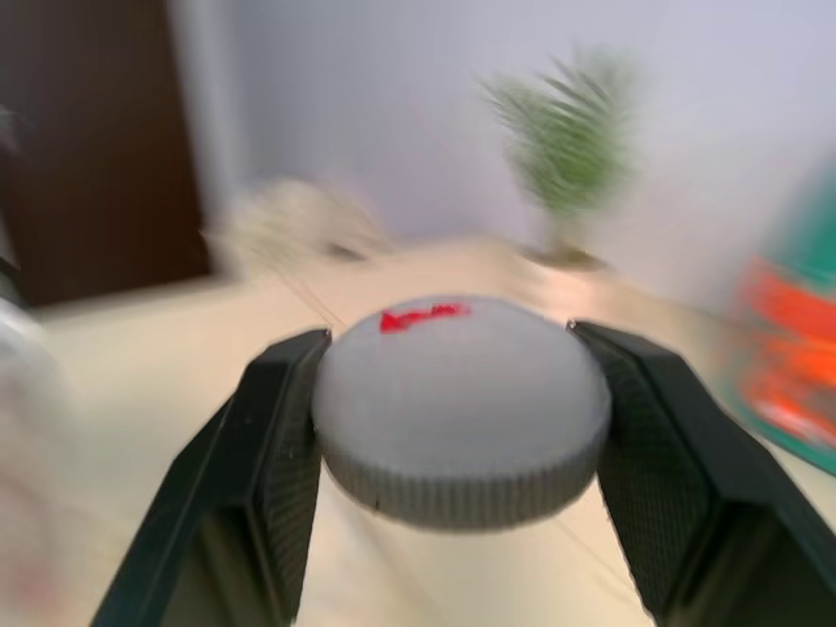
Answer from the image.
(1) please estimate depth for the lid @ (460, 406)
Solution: Approximately 7.6 centimeters.
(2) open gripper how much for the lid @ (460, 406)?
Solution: Approximately 4.5 centimeters.
